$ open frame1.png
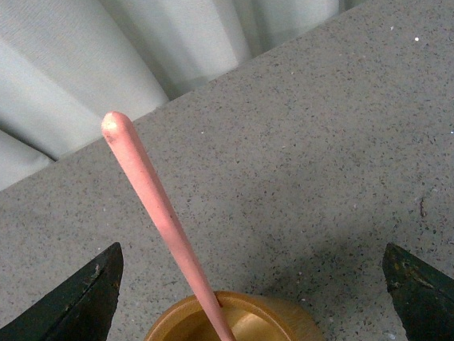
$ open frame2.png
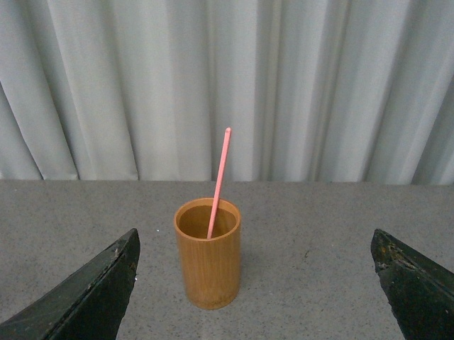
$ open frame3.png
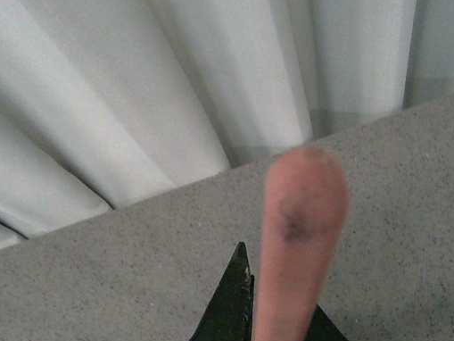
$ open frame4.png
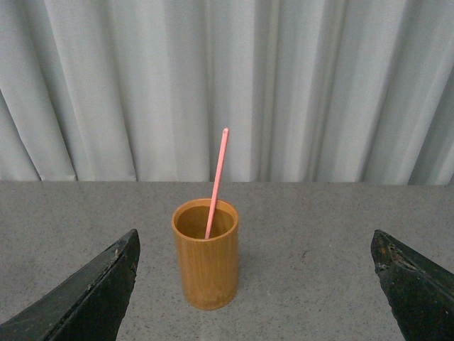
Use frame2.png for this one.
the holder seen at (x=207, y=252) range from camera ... 32 centimetres
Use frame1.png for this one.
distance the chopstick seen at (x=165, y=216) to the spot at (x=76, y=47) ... 24 centimetres
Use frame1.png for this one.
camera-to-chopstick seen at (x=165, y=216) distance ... 10 centimetres
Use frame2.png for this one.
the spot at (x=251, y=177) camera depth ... 66 centimetres
